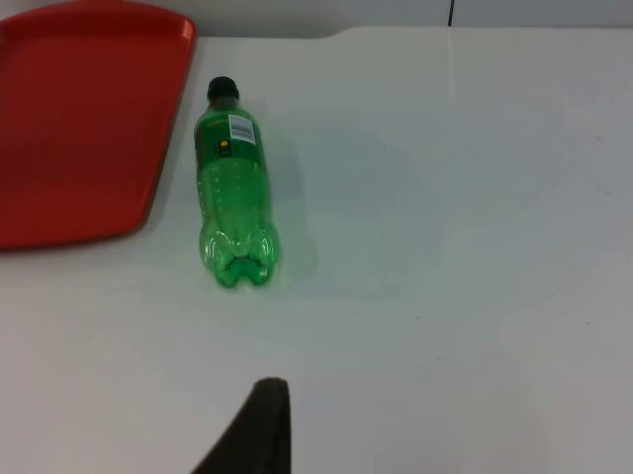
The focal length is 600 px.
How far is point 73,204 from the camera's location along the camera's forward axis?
54.5 centimetres

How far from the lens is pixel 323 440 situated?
0.399 metres

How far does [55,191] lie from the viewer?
1.832 feet

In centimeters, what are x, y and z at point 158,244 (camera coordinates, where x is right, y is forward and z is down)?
(-13.4, 51.5, -0.8)

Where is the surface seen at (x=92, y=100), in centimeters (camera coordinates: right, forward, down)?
(-23.7, 64.6, -16.4)

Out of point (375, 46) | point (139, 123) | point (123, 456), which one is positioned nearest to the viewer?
point (123, 456)

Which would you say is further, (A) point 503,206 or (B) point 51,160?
(B) point 51,160

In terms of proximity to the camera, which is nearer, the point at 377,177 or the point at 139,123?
the point at 377,177

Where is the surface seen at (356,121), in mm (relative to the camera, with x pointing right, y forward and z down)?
(42, 612, -134)

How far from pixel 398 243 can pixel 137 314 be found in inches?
8.58

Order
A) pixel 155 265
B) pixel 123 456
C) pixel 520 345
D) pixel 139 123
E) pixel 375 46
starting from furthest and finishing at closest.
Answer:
pixel 375 46 → pixel 139 123 → pixel 155 265 → pixel 520 345 → pixel 123 456

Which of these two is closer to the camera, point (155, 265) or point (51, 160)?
point (155, 265)

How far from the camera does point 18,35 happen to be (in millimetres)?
728

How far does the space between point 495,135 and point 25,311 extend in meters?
0.447

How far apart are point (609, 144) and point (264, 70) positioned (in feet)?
1.192

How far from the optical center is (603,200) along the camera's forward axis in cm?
52.8

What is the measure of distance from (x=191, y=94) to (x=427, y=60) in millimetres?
263

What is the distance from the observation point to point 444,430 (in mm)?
401

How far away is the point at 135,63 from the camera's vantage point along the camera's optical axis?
2.257 feet

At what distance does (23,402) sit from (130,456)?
3.64 inches

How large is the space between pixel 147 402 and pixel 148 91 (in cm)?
36.6

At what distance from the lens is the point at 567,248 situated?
0.496m

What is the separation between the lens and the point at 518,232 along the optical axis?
20.04 inches
